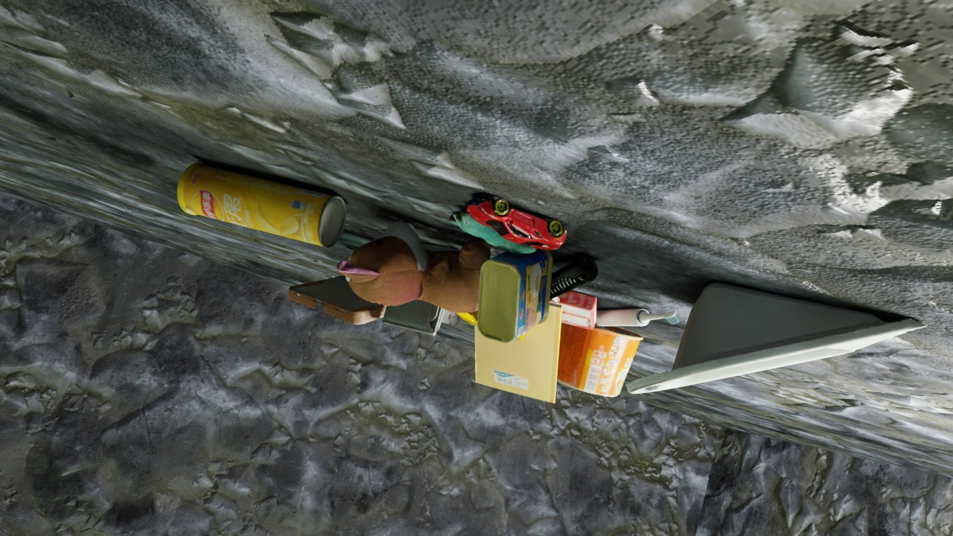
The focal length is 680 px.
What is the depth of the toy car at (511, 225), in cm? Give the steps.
Edge pixels: (467, 205), (564, 242)
Real size across the line of sight ≈ 10.7 cm
Size in the image = √((564 - 467)² + (242 - 205)²) = 104 px
Depth = focal length · real size / size in the image = 680 · 10.7 / 104 = 70.0 cm
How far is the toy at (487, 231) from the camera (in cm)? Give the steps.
Edge pixels: (452, 214), (527, 253)
Real size across the line of sight ≈ 9.5 cm
Size in the image = √((527 - 452)² + (253 - 214)²) = 85 px
Depth = focal length · real size / size in the image = 680 · 9.5 / 85 = 76.0 cm
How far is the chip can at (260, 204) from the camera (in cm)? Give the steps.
Edge pixels: (178, 183), (344, 224)
Real size across the line of sight ≈ 22.6 cm
Size in the image = √((344 - 178)² + (224 - 183)²) = 171 px
Depth = focal length · real size / size in the image = 680 · 22.6 / 171 = 89.9 cm
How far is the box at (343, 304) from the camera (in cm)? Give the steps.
Edge pixels: (294, 285), (381, 317)
Real size across the line of sight ≈ 15.7 cm
Size in the image = √((381 - 294)² + (317 - 285)²) = 93 px
Depth = focal length · real size / size in the image = 680 · 15.7 / 93 = 114.8 cm
